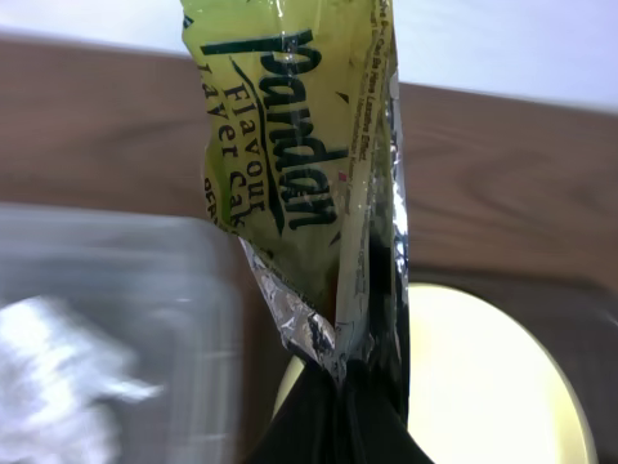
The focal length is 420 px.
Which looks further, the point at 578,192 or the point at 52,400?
the point at 578,192

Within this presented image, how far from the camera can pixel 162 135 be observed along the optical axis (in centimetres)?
31.6

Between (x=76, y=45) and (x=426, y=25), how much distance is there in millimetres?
277

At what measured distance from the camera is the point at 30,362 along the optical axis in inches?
9.29

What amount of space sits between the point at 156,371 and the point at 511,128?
0.35m

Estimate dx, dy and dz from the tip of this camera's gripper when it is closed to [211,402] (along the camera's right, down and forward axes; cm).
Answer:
(-6.0, 6.4, 14.7)

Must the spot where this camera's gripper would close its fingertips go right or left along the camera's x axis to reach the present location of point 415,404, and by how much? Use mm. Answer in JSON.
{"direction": "right", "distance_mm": 62}

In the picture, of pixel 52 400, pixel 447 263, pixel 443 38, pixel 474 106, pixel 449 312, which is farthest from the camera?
pixel 474 106

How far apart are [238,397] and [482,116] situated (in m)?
0.31

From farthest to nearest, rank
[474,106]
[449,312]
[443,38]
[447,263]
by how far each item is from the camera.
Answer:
1. [474,106]
2. [443,38]
3. [447,263]
4. [449,312]

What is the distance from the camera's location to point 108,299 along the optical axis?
0.26m

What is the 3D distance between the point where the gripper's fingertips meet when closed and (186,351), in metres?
0.18

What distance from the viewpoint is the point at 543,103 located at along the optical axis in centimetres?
39.2

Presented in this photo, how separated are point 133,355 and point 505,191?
302 mm

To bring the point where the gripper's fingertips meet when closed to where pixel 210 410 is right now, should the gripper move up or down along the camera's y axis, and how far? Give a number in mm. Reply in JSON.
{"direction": "down", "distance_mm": 68}

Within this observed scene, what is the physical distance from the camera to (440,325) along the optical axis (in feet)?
0.89

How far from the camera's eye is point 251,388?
0.25 m

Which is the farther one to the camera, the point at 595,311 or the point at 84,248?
the point at 595,311

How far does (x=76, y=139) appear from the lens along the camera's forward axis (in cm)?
30.4

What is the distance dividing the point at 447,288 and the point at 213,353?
0.543 ft

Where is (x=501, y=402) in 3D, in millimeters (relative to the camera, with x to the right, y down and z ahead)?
(124, 110, 262)

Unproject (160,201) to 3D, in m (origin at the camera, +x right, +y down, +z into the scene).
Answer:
(-0.102, -0.021, 0.294)

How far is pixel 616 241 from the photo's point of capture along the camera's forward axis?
13.27 inches

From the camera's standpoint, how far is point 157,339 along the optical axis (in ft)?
0.83

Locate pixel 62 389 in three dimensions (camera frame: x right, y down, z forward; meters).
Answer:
(-0.135, 0.087, 0.235)

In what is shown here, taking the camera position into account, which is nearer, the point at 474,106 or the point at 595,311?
the point at 595,311
